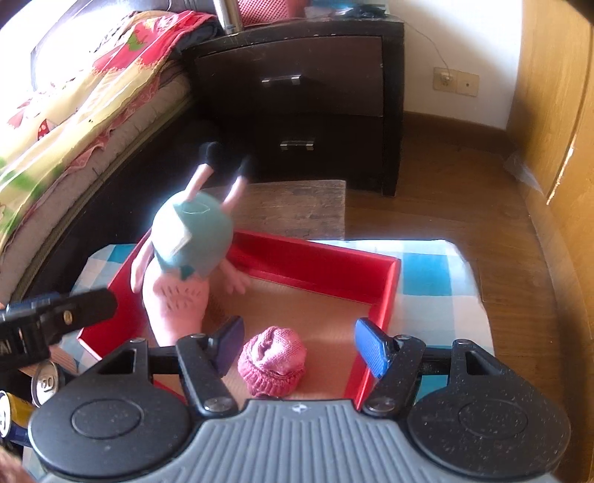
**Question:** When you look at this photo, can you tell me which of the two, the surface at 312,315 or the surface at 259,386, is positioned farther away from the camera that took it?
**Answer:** the surface at 312,315

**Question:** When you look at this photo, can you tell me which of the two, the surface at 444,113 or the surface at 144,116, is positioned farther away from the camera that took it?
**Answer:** the surface at 444,113

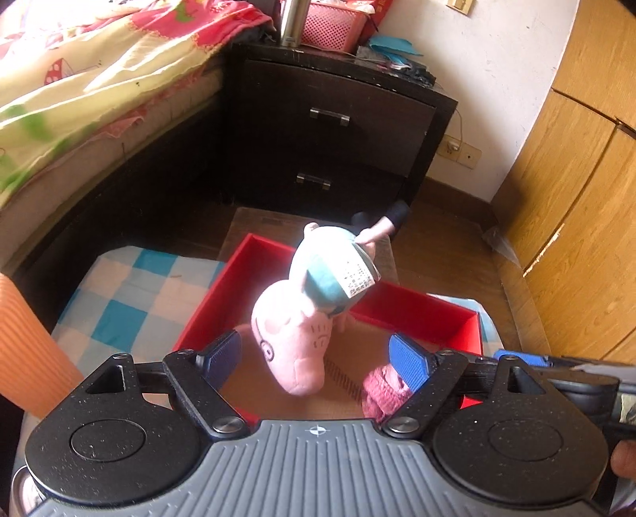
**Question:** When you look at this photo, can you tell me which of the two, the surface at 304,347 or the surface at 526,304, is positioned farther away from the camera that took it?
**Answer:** the surface at 526,304

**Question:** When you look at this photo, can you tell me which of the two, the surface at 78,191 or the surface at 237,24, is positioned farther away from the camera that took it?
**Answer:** the surface at 237,24

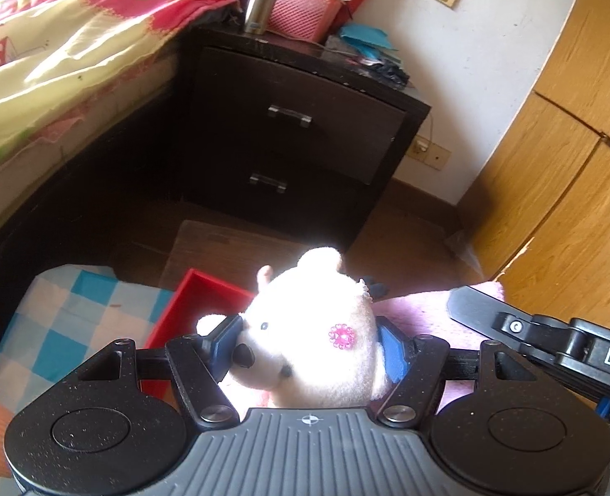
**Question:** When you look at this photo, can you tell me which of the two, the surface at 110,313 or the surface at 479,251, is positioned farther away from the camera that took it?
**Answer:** the surface at 479,251

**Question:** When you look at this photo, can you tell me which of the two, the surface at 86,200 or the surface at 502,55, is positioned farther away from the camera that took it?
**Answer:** the surface at 502,55

